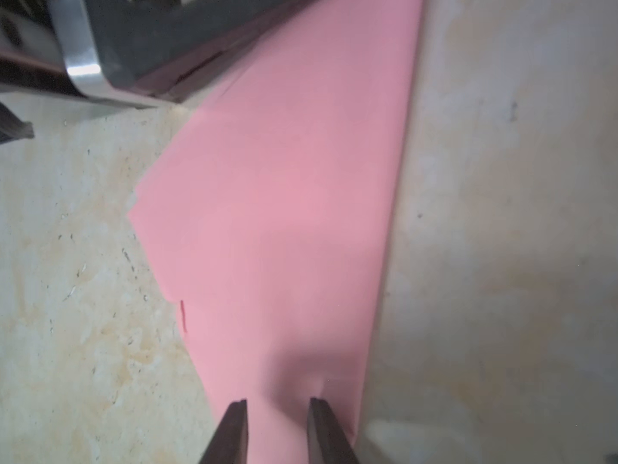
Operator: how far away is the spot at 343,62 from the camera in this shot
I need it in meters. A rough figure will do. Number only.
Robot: 0.09
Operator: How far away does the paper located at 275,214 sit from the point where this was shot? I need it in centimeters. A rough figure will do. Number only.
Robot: 10
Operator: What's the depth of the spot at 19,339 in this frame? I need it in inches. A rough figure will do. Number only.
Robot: 9
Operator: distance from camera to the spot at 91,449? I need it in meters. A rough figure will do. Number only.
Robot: 0.16
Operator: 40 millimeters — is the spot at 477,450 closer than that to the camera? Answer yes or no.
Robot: no
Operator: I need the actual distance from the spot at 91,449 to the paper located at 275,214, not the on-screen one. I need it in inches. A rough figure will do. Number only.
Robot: 7
